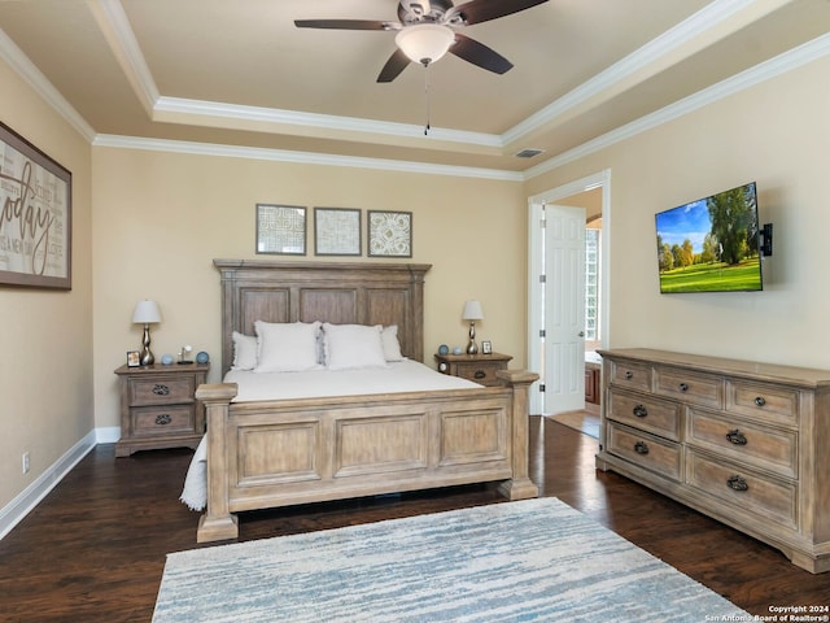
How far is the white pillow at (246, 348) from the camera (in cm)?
441.8
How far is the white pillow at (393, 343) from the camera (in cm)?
482.4
